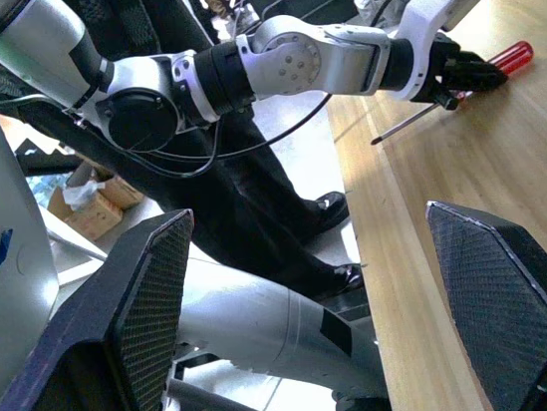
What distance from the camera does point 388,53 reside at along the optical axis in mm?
353

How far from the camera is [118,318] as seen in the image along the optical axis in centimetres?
6.3

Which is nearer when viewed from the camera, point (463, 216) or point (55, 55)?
point (463, 216)

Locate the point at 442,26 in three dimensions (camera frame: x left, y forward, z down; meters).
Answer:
(-0.150, 0.341, -0.159)

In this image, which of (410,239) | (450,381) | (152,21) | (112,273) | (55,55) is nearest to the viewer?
(112,273)

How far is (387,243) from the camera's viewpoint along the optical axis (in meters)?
0.356

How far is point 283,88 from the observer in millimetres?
355

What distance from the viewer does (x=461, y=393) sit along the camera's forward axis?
9.82 inches

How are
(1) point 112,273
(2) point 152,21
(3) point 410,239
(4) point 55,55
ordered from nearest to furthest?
1. (1) point 112,273
2. (4) point 55,55
3. (3) point 410,239
4. (2) point 152,21

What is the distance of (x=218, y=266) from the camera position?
17.92 inches

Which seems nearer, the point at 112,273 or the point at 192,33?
the point at 112,273

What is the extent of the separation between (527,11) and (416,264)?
0.353 metres

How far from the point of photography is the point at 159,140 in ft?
1.179

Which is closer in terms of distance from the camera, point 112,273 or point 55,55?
point 112,273

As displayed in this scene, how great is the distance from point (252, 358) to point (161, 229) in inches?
16.16

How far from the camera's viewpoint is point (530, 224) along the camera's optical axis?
11.30 inches

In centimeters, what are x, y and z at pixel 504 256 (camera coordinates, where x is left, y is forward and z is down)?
(-4.2, 7.1, 0.9)

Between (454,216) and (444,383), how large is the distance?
0.708 ft

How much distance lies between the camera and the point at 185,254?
102 millimetres

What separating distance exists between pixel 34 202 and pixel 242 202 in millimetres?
568

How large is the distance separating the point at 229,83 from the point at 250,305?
0.229m

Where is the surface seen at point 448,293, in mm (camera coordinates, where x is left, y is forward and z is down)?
(-43, 96, 21)

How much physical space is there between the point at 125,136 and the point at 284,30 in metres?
0.167
